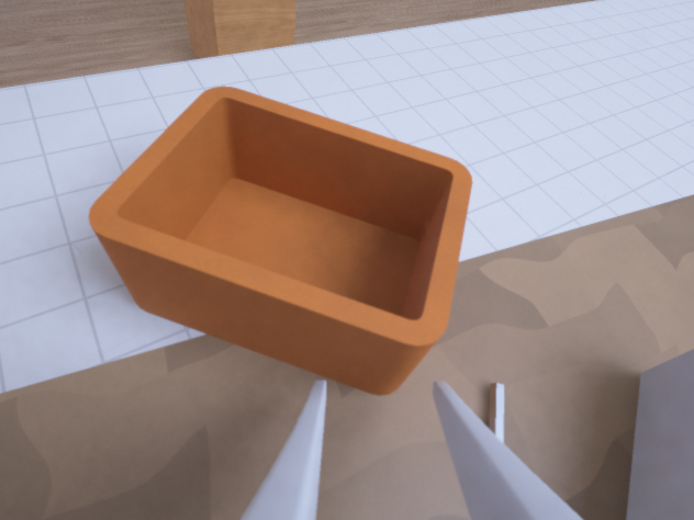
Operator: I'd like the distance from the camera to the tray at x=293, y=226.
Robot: 179 millimetres
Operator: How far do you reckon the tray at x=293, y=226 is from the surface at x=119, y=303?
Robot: 74 millimetres
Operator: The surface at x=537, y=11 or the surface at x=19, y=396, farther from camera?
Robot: The surface at x=537, y=11
